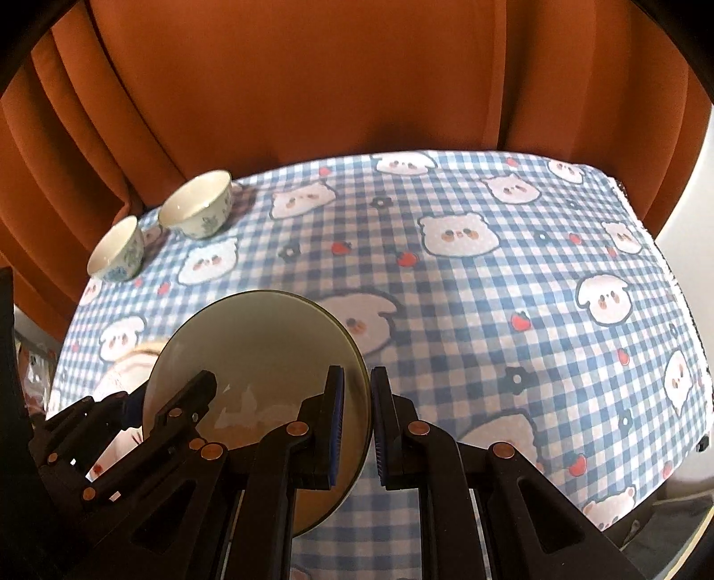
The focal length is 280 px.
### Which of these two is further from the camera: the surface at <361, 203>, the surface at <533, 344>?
surface at <361, 203>

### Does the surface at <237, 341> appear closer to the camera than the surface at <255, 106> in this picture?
yes

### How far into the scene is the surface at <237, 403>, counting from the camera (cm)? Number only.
14.1

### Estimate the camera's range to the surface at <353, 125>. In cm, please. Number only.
38.4

